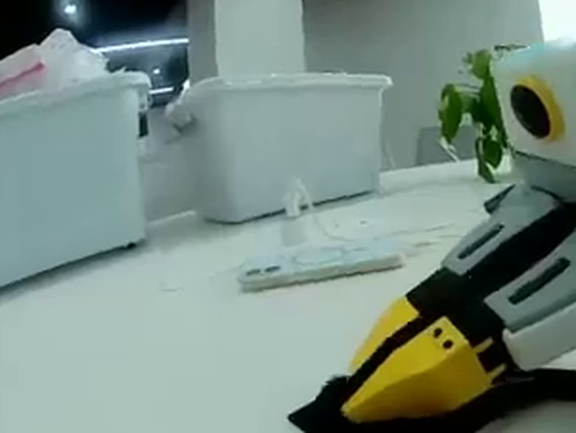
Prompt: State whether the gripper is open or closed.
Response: Closed, or nearly so

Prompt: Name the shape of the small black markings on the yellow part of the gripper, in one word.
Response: Dots

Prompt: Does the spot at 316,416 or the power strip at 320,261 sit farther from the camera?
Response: The power strip.

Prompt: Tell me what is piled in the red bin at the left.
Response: The bin at the left is white, not red, and what looks like crumpled clear plastic is piled in it.

